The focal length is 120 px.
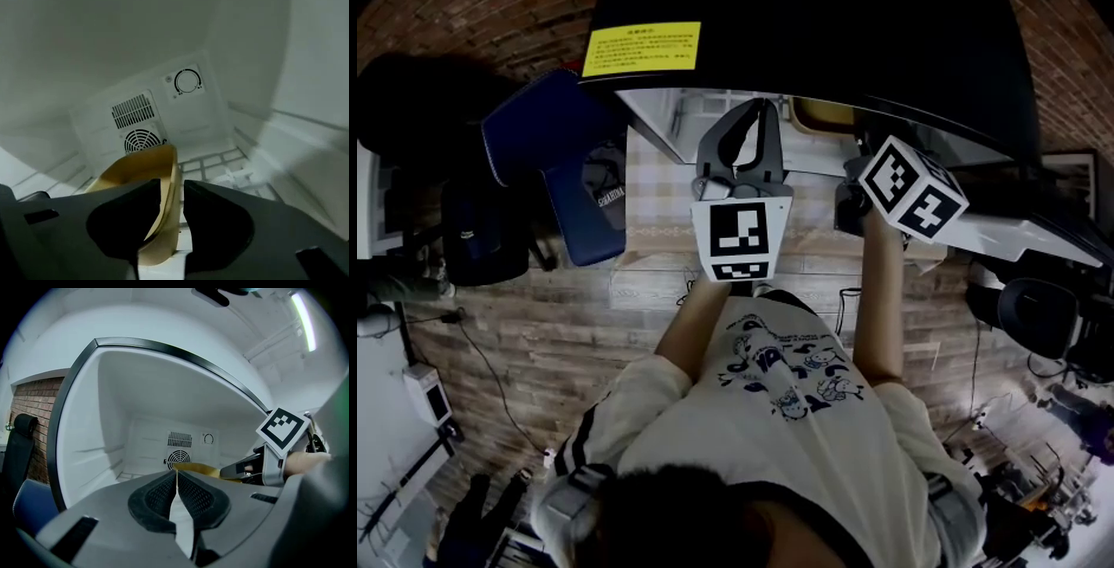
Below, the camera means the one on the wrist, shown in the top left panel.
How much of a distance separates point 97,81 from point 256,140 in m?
0.269

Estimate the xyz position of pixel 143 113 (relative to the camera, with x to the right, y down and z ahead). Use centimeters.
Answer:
(-6.1, -5.2, 22.4)

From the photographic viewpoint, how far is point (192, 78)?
0.625 ft

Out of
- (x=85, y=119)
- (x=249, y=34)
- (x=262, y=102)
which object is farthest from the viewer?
(x=85, y=119)

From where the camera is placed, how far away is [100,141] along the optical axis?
259 millimetres

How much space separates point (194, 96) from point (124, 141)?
170mm

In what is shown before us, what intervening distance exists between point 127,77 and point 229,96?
0.605 feet

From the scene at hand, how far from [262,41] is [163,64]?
16.9 cm

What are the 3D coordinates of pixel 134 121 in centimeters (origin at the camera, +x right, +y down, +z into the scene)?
(-8.1, -3.7, 23.2)

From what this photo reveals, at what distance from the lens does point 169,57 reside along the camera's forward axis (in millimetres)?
172

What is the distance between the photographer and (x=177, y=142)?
23.7cm

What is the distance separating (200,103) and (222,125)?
5.8 centimetres

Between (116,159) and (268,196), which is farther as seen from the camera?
(116,159)

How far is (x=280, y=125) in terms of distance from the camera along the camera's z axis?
76 mm

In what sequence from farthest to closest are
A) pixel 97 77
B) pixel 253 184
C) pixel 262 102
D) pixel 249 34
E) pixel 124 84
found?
1. pixel 124 84
2. pixel 97 77
3. pixel 253 184
4. pixel 262 102
5. pixel 249 34

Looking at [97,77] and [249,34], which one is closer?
[249,34]

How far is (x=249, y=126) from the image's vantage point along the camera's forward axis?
5.36 inches

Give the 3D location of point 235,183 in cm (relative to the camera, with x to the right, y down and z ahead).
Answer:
(8.2, 5.9, 14.8)

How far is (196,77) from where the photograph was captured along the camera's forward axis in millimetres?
189

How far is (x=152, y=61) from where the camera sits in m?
0.172

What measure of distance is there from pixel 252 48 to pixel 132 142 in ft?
0.789

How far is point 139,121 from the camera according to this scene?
23.1 centimetres

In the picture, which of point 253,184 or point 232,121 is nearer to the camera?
point 253,184
